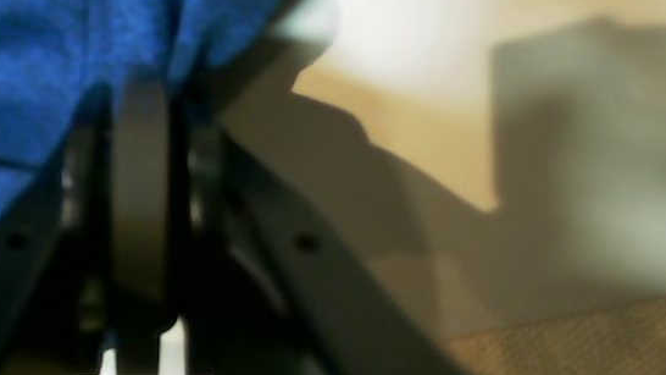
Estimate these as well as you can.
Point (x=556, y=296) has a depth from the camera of 14.8cm.
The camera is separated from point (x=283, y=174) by 14.4cm.
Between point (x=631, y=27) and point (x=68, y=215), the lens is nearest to point (x=68, y=215).
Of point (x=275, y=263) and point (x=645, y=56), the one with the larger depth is point (x=645, y=56).
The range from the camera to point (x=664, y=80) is 13.3cm.
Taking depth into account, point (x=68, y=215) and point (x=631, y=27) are 10.1cm apart.
